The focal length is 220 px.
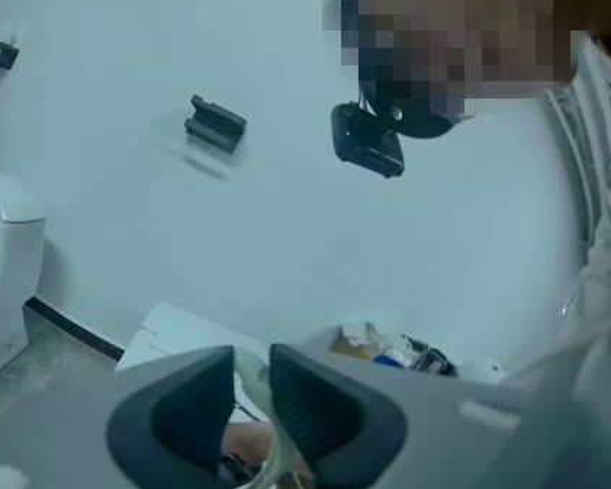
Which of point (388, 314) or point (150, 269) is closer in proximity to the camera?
point (150, 269)

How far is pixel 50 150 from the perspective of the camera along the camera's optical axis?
16.31 inches

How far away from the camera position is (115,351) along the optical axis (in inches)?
25.98

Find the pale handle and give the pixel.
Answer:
(269, 469)

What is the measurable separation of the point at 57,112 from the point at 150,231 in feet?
2.020

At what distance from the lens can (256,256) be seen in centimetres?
74.5

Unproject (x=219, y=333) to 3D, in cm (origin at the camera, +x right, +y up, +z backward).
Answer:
(-26.4, -29.2, -63.9)

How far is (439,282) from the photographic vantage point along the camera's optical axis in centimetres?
99.5

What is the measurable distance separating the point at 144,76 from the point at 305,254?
0.843 metres

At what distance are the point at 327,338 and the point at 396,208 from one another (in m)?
0.598

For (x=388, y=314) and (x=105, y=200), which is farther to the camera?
(x=388, y=314)

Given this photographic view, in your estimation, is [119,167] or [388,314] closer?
[119,167]

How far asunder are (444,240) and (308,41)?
37.07 inches

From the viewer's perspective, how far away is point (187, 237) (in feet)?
2.176

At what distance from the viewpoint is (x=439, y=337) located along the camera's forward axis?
3.640 ft

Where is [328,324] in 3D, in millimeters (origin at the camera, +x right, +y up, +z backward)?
(104, -329, -902)

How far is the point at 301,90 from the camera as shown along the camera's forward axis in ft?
2.086

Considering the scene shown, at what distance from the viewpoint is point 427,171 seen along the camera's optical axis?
2.733 ft
